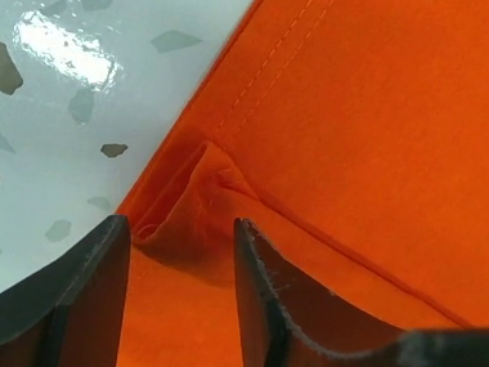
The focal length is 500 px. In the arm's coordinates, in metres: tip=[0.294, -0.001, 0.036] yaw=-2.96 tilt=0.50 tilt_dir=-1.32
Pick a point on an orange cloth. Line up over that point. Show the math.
Orange cloth: pixel (400, 112)
Where the gripper would land: (183, 208)
Gap right in the picture ≈ 0.069 m
Gap up in the picture ≈ 0.029 m
Picture right, in the arm's axes = (cos(yaw), sin(yaw)) = (cos(-2.96), sin(-2.96)) = (-0.984, -0.181)
Picture up, in the arm's axes = (-sin(yaw), cos(yaw)) = (0.181, -0.984)
Move = gap right * picture right + gap up * picture up = 0.069 * (-0.984, -0.181) + 0.029 * (0.181, -0.984) = (-0.063, -0.041) m
Target = tip + move = (0.294, -0.001) + (-0.063, -0.041) = (0.231, -0.042) m
Length of the move = sqrt((-0.063)^2 + (-0.041)^2) = 0.075 m
Lined up to begin with (within 0.02 m)? 0.075 >= 0.02, so no
